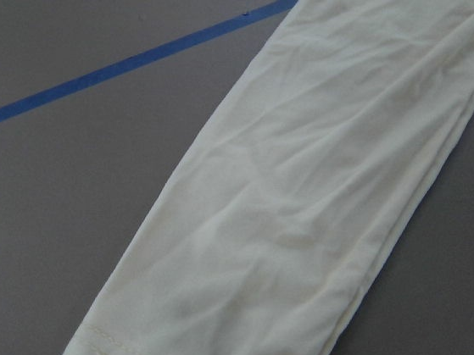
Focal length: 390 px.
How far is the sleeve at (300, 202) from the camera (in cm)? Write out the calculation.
Real size ≈ 11.1 cm
Opposite edges: (195, 139), (387, 255)
Size in pixels = sqrt((387 - 195)^2 + (255 - 139)^2) = 224 px
Distance = focal length * real size / size in pixels = 390 * 11.1 / 224 = 19.3 cm
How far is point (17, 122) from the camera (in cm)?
22.7
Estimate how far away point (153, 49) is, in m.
0.244
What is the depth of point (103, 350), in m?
0.168
